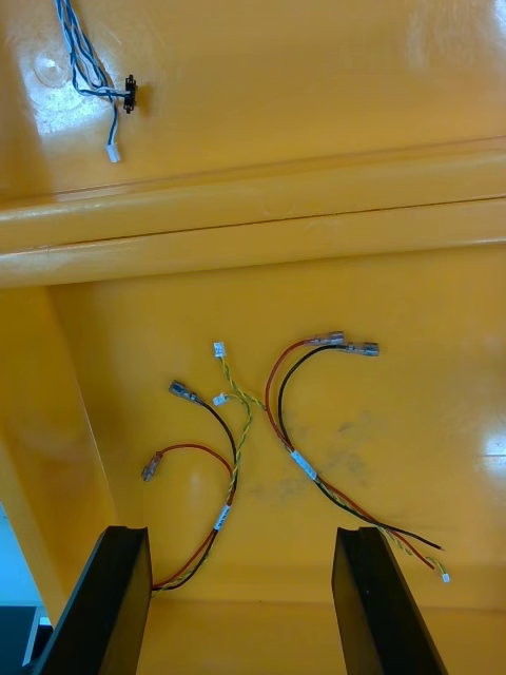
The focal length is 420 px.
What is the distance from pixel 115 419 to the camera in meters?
0.265

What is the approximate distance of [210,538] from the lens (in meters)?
0.290

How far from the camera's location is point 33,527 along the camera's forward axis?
0.219 m

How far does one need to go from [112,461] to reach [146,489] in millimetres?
31

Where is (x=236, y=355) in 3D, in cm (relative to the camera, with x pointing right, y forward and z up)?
(-0.4, 23.9, -1.1)

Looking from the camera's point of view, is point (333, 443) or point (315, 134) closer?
point (315, 134)

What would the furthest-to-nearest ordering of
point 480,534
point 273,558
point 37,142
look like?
point 273,558
point 480,534
point 37,142

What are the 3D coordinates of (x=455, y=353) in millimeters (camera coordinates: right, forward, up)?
(115, 224, -9)

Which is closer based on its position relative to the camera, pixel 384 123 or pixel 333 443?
pixel 384 123

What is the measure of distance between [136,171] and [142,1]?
0.070m

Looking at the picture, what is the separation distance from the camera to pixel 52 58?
0.631 ft

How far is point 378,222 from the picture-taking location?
0.143 meters

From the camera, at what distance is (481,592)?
0.935 ft

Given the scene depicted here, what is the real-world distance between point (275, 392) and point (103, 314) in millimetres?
109

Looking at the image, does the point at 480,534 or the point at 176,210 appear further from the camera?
the point at 480,534

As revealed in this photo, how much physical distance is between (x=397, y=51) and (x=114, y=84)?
0.128 metres

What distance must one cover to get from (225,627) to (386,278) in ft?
0.891

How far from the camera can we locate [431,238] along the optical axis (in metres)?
0.143

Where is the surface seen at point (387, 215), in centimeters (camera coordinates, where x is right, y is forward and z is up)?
(4.9, 14.2, 4.2)

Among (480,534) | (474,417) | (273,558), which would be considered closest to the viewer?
(474,417)

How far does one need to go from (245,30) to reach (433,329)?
0.169 meters

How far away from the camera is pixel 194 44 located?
0.183 m

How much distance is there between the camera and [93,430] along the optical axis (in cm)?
27.1
